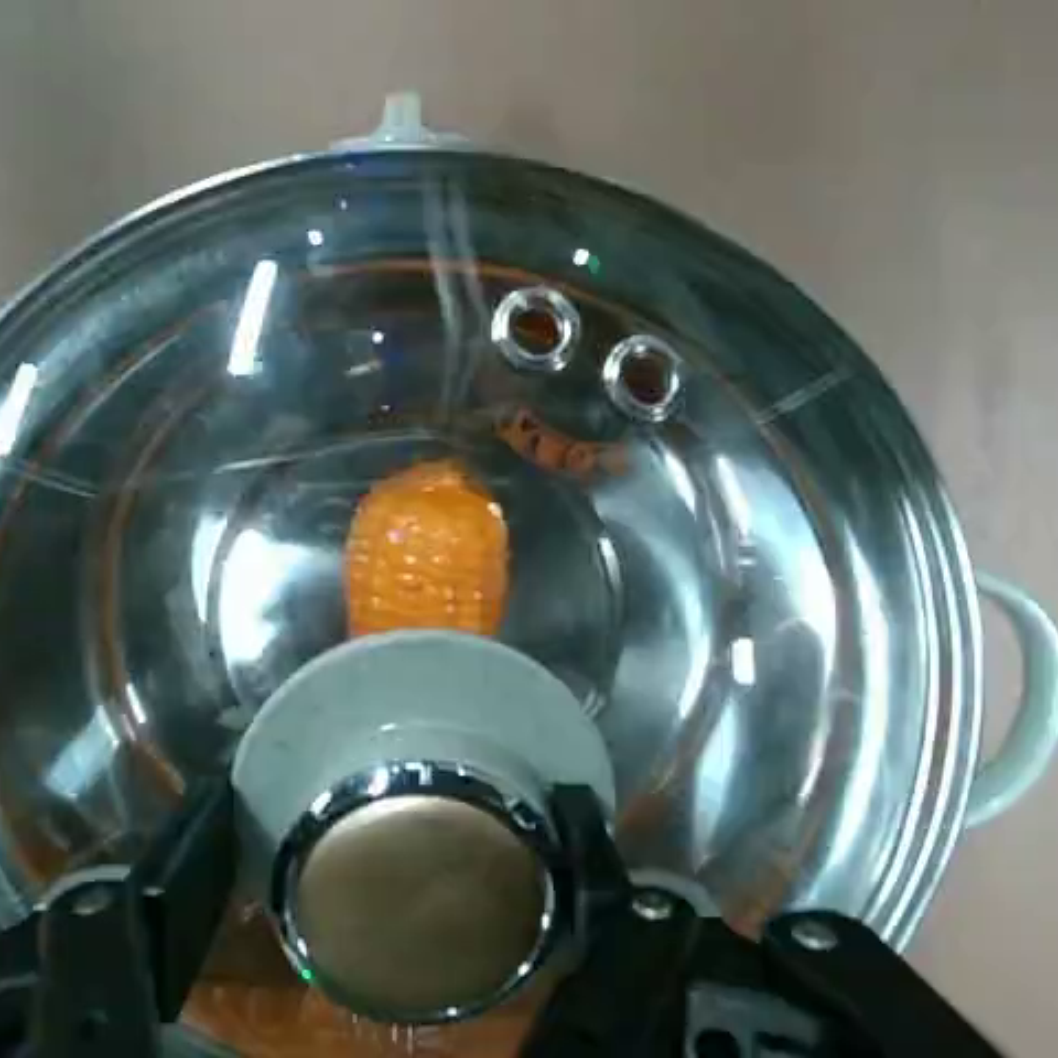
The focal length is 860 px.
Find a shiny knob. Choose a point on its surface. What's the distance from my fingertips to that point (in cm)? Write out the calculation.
Where the fingertips would meet: pixel (397, 818), depth ≈ 15.6 cm
Shiny knob: pixel (422, 884), depth ≈ 13.0 cm
Ahead = object depth − fingertip depth = 13.0 − 15.6 = -2.6 cm
Right of the fingertips ≈ 0.5 cm
Down from the fingertips ≈ 0.2 cm
Total distance = √(ahead² + right² + down²) = √((-2.6)² + 0.5² + 0.2²) = 2.7 cm
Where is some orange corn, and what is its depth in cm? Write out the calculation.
Position in the image: (426, 549)
Edge pixels: (344, 547), (510, 547)
Apparent span = 510 − 344 = 166 px
Real span ≈ 4.1 cm
Depth = focal length × real span ÷ apparent span = 860 × 4.1 ÷ 166 = 21.2 cm
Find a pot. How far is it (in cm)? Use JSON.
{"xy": [1030, 675], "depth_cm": 20.8}
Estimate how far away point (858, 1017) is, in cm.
8.5
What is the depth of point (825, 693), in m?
0.199
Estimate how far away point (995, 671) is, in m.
0.315
